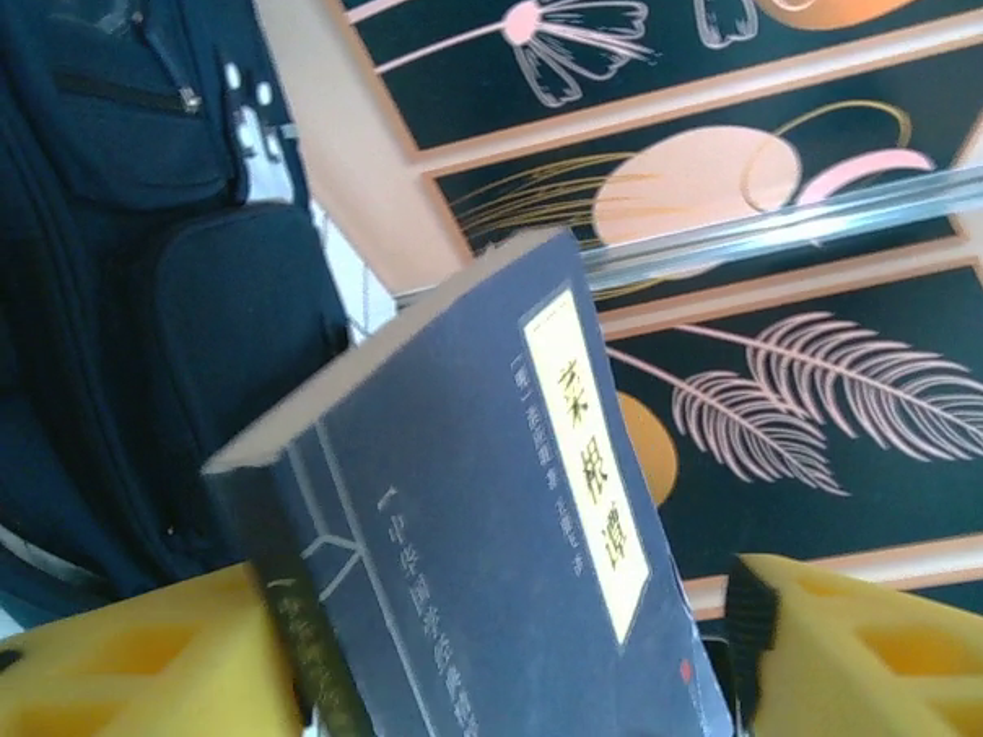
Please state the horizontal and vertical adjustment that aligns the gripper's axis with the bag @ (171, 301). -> It's 14.4 cm to the left and 2.7 cm down.
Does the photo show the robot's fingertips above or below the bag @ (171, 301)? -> In the photo, the robot's fingertips are below the bag @ (171, 301).
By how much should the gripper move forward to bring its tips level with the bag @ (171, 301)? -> Around 17.4 cm forward.
